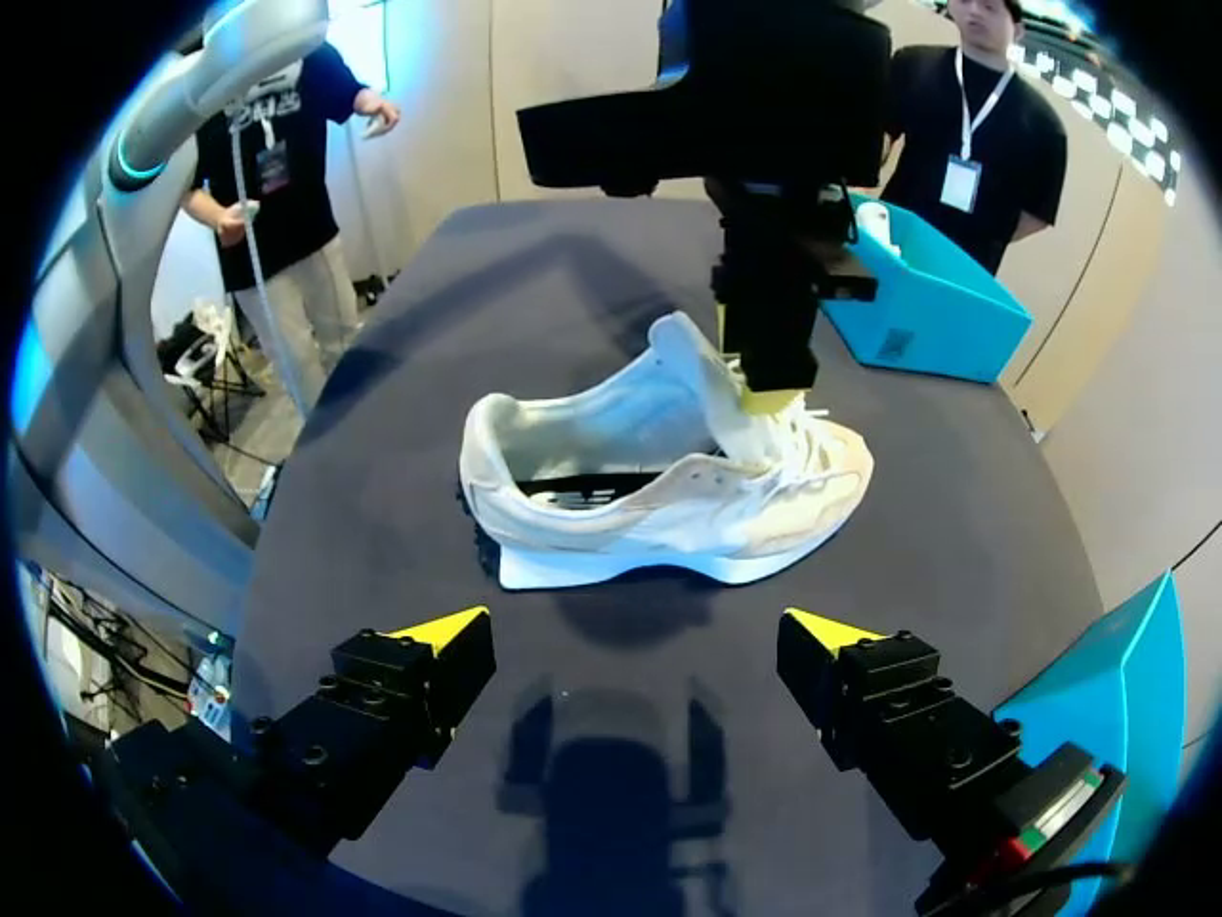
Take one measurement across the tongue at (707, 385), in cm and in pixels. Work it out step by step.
Physical size ≈ 10.0 cm
Edge pixels: (658, 319), (768, 465)
Apparent size = √((768 − 658)² + (465 − 319)²) = 183 px
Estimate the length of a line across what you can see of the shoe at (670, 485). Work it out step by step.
Physical size ≈ 14.1 cm
Edge pixels: (620, 372), (711, 576)
Apparent size = √((711 − 620)² + (576 − 372)²) = 223 px
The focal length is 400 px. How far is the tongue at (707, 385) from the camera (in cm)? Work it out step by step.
Distance from the camera = focal length × physical size / apparent size = 400 × 10.0 / 183 = 21.9 cm
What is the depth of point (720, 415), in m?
0.21
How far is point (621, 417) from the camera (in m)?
0.25
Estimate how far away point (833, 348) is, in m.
0.43
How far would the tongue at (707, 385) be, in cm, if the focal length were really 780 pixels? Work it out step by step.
Distance from the camera = focal length × physical size / apparent size = 780 × 10.0 / 183 = 42.6 cm
